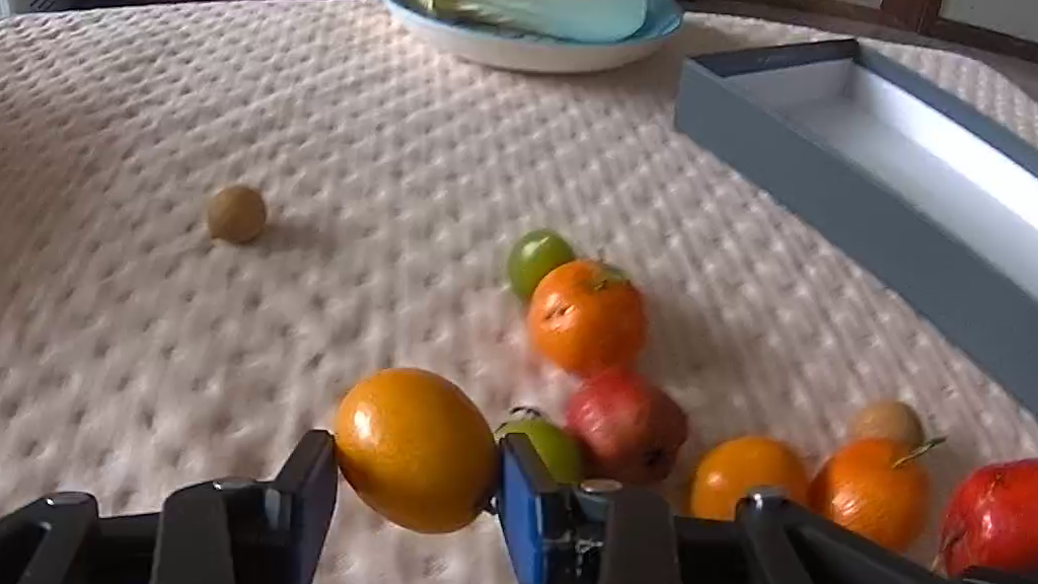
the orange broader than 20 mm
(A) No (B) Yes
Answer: (B) Yes
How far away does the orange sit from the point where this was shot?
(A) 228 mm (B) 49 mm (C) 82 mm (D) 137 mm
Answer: (D) 137 mm
